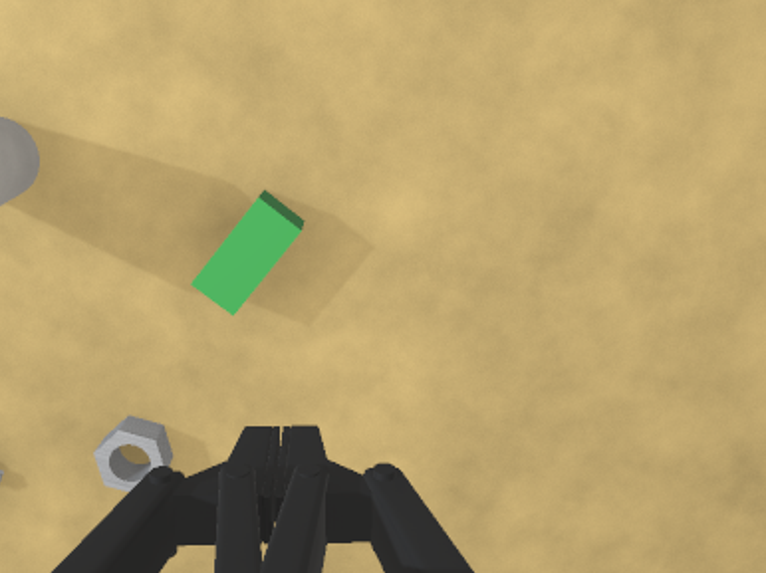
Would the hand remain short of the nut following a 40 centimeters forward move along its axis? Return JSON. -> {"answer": false}
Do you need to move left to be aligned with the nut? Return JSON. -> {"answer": true}
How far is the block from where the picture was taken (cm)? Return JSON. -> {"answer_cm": 37}
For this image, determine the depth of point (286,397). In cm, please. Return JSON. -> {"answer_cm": 42}
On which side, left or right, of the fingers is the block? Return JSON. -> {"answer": "left"}
